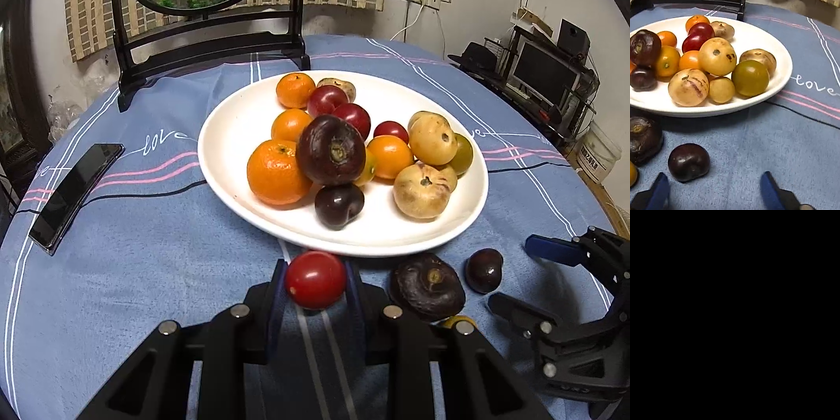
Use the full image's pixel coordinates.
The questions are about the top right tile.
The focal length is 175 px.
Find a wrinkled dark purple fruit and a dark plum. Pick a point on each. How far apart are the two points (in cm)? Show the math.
Wrinkled dark purple fruit: at (637, 138), depth ≈ 12.9 cm
Dark plum: at (688, 162), depth ≈ 12.0 cm
Difference in the image plane ≈ 4.6 cm
Depth difference = 12.9 - 12.0 = 0.9 cm
Distance = √(difference in the image plane² + depth difference²) = √(4.6² + 0.9²) = 4.7 cm
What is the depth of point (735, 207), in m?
0.118
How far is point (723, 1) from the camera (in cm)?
39.8
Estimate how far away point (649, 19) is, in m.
0.363
